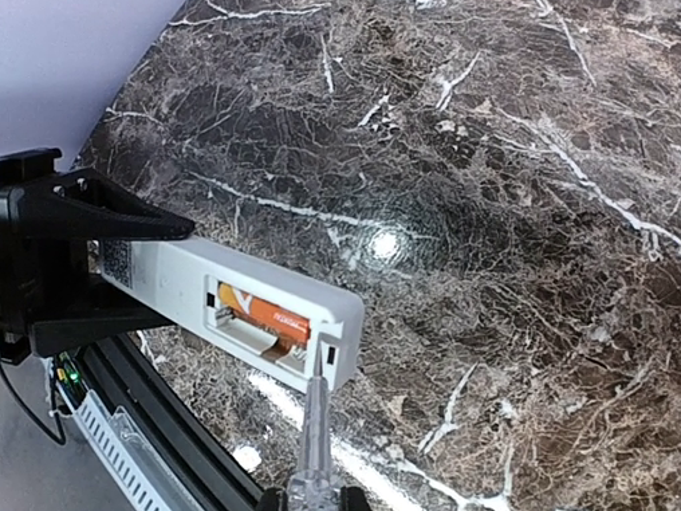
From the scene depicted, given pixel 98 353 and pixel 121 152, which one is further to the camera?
pixel 121 152

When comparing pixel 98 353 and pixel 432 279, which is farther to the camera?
pixel 98 353

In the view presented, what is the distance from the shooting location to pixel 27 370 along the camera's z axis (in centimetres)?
50.9

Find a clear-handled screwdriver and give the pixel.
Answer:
(308, 488)

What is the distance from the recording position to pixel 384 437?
31.2cm

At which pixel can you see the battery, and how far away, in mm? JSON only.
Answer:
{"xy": [260, 314], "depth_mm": 162}

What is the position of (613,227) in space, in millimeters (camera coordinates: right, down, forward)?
(194, -21, 288)

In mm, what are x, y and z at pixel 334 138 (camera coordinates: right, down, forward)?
(-5, -105, 407)

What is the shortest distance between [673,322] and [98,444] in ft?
1.76

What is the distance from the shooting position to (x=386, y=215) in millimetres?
364

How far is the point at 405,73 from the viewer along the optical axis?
0.40 metres

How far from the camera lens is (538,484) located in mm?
260

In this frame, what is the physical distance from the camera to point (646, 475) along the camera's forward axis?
0.23 meters

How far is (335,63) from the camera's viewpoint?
435mm

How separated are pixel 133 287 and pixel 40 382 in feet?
1.43

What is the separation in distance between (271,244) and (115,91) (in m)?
0.44

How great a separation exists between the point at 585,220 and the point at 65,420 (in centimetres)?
56.7

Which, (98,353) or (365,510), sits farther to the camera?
(98,353)

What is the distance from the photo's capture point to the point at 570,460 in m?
0.26
